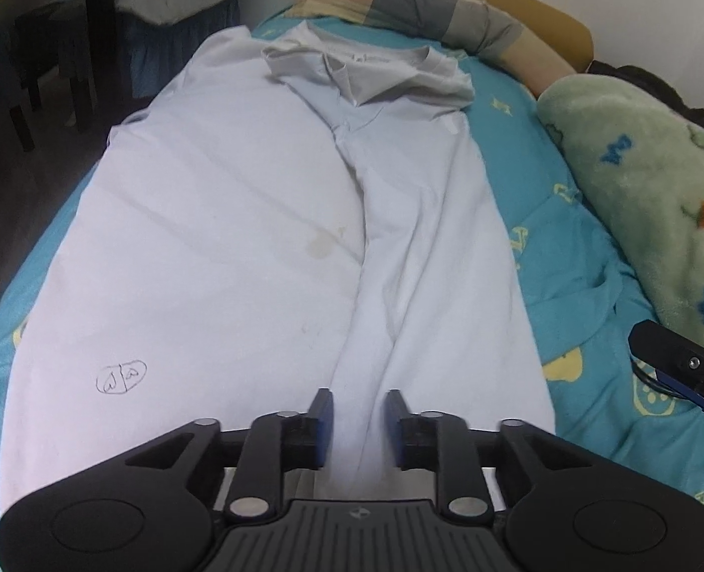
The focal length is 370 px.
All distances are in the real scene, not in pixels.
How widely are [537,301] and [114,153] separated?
1.264ft

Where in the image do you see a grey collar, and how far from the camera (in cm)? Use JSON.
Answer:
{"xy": [372, 75], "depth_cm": 35.6}

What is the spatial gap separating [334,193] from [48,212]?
849 mm

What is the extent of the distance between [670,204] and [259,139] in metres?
0.459

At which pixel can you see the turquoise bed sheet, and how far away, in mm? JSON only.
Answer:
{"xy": [593, 311], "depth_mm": 283}

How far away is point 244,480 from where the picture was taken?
2.61 inches

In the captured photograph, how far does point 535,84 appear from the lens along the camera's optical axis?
0.630 m

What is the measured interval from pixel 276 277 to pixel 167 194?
0.119m

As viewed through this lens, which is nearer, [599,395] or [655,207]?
[599,395]

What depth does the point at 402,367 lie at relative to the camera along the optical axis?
0.596ft

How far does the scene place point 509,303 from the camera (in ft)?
0.776

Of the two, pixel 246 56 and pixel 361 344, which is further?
pixel 246 56

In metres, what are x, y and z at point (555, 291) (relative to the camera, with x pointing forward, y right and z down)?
(0.289, 0.176, 0.002)

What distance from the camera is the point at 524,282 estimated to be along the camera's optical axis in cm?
28.5

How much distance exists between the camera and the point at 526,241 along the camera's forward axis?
313mm

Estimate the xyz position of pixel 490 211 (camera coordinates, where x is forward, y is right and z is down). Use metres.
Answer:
(0.305, 0.120, -0.066)

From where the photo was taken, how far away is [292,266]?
0.780ft

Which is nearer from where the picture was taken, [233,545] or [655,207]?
[233,545]

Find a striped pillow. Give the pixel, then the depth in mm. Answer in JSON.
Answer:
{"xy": [432, 15], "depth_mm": 597}

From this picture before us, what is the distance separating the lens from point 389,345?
0.634 ft

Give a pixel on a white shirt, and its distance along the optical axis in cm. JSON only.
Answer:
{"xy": [257, 260], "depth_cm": 23.5}
